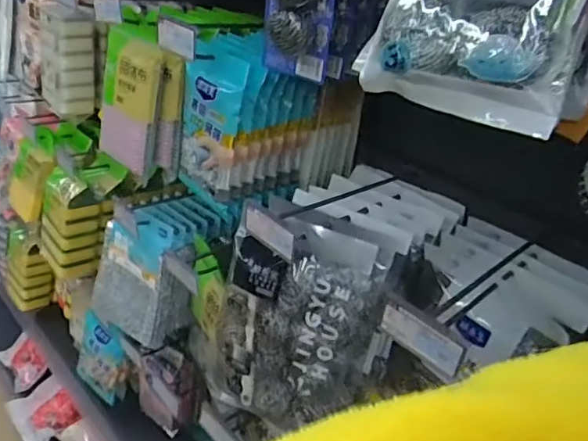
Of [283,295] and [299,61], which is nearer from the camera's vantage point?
[299,61]

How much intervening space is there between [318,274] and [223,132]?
8.49 inches

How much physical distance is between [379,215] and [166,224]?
35.9 cm

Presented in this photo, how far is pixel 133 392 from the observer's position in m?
1.130

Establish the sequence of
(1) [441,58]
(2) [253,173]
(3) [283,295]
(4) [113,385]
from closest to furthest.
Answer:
(1) [441,58], (3) [283,295], (2) [253,173], (4) [113,385]

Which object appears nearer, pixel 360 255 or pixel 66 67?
pixel 360 255

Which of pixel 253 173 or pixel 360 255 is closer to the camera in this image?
pixel 360 255

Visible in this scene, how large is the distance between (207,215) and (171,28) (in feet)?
1.262

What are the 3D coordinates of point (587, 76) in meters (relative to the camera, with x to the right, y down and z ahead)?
(0.242, -0.121, 0.461)

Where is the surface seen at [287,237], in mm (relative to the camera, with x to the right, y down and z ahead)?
(-9, 17, 584)

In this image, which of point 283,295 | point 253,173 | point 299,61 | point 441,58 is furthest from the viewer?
point 253,173

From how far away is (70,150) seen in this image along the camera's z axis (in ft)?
3.730

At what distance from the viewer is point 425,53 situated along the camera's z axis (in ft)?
1.291

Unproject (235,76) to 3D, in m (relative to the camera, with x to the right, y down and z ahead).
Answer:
(-0.074, -0.181, 0.652)

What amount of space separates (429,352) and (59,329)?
41.69 inches

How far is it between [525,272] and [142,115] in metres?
0.553

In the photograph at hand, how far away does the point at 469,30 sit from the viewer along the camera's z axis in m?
0.370

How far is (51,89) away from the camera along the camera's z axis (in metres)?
1.009

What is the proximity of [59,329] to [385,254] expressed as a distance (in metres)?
0.948

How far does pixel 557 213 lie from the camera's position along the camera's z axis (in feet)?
2.279

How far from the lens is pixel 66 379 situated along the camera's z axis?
1293 millimetres

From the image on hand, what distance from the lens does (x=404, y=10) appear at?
39.7 cm

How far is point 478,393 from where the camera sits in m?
0.120
